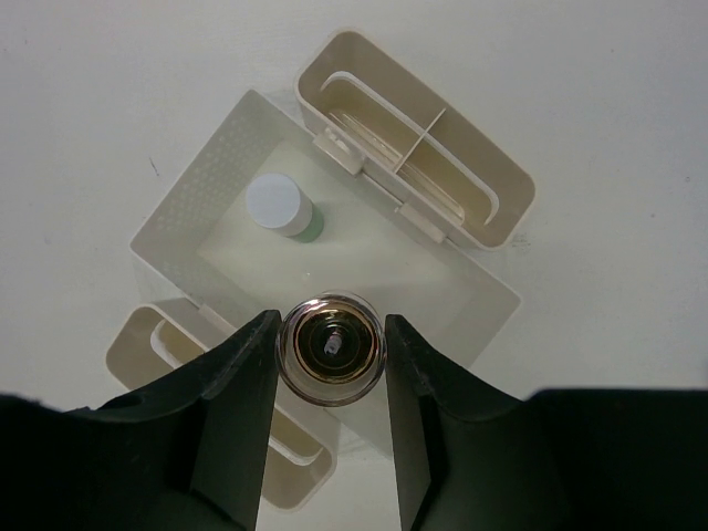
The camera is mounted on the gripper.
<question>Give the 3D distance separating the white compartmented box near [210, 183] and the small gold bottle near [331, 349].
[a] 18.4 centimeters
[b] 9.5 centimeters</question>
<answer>[a] 18.4 centimeters</answer>
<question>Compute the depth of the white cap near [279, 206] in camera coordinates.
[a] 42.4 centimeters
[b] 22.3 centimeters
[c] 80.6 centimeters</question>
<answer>[b] 22.3 centimeters</answer>
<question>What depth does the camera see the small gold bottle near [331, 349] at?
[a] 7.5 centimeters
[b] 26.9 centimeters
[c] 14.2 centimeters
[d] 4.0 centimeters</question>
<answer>[c] 14.2 centimeters</answer>
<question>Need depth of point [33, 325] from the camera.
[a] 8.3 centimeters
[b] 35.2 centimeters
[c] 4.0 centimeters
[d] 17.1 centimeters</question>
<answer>[b] 35.2 centimeters</answer>
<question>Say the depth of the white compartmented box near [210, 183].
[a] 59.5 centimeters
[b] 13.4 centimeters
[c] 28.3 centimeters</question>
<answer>[c] 28.3 centimeters</answer>
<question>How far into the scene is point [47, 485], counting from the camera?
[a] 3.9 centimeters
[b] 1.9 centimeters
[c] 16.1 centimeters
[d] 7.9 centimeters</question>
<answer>[a] 3.9 centimeters</answer>
